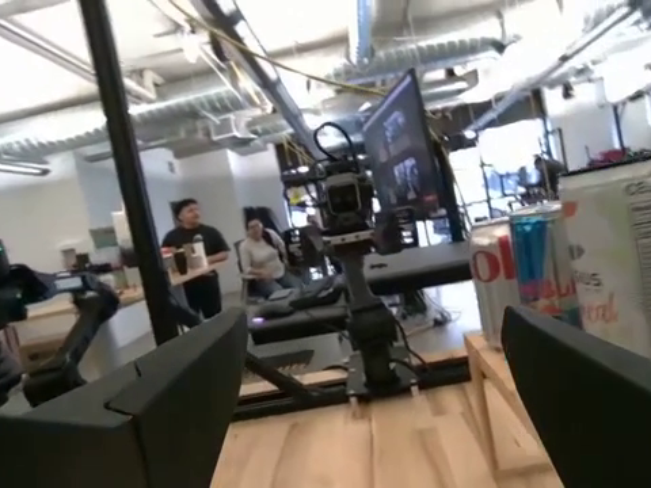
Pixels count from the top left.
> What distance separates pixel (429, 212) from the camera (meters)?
approx. 1.228 m
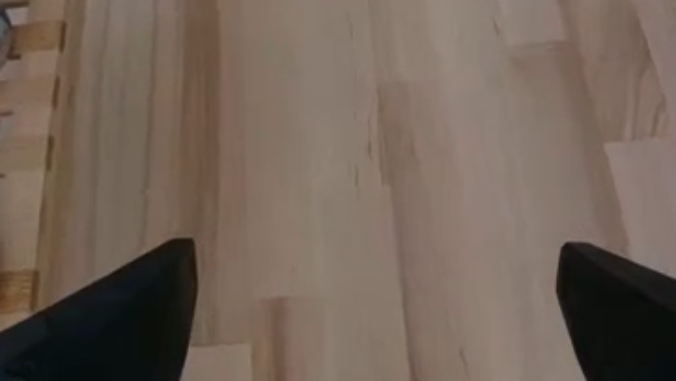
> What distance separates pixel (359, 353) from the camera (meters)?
approx. 0.358 m
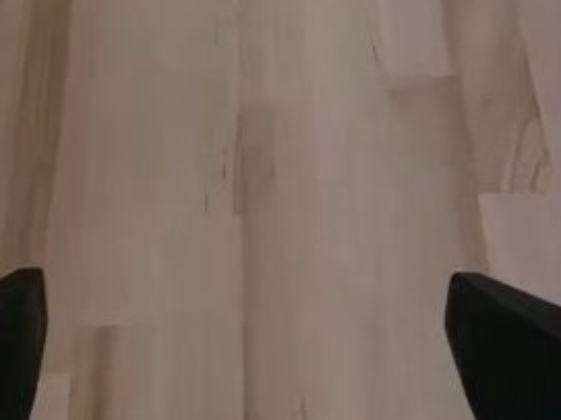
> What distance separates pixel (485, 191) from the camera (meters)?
approx. 0.412 m
